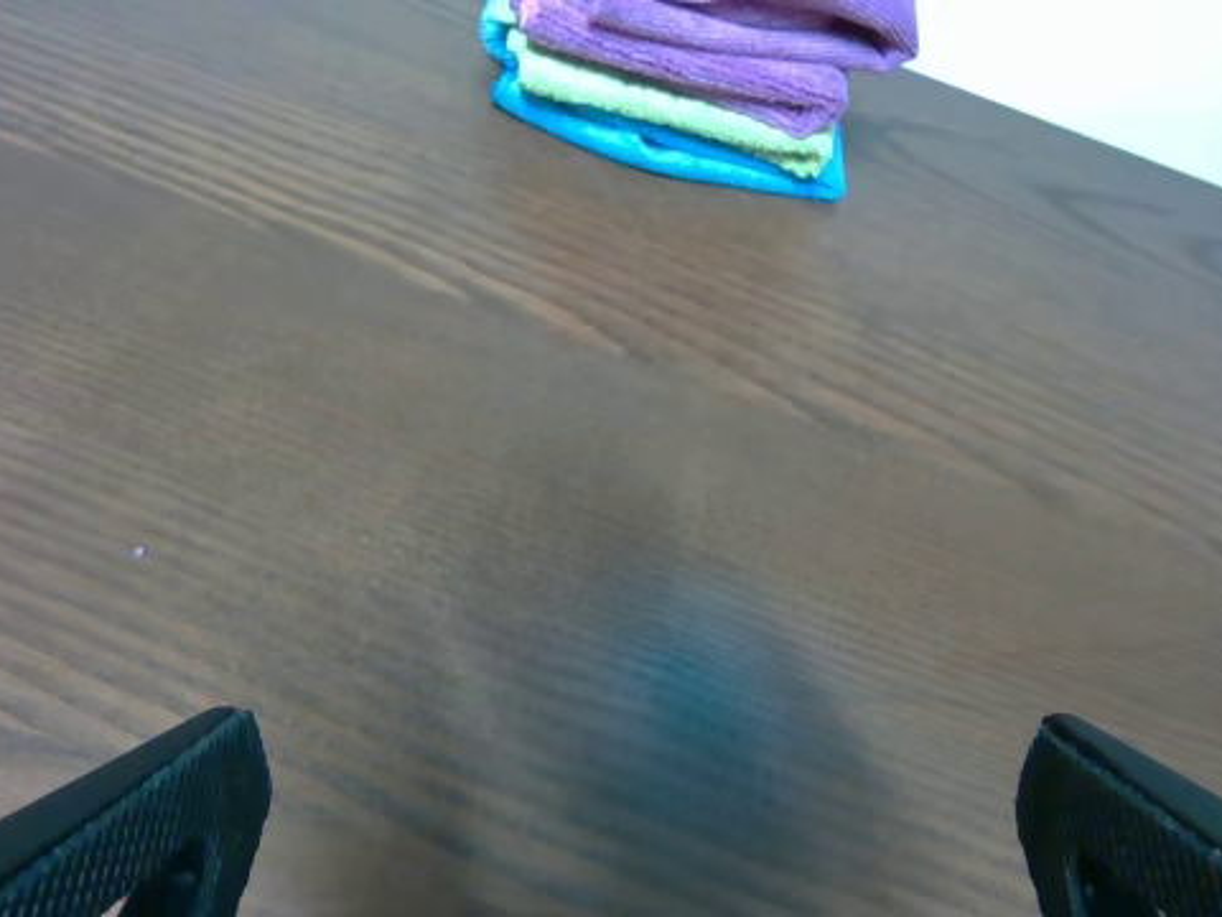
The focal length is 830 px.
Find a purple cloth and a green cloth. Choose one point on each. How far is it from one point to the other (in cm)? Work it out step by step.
Purple cloth: pixel (762, 54), depth: about 35.2 cm
Green cloth: pixel (563, 80), depth: about 35.7 cm
Offset in the image plane: about 8.6 cm
Depth offset = 35.7 - 35.2 = 0.5 cm
Distance = sqrt(offset in the image plane^2 + depth offset^2) = sqrt(8.6^2 + 0.5^2) = 8.6 cm
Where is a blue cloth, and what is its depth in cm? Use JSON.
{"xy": [655, 149], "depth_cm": 37.9}
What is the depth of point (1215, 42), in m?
0.499
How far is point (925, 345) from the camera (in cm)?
35.5
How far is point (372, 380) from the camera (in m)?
0.270
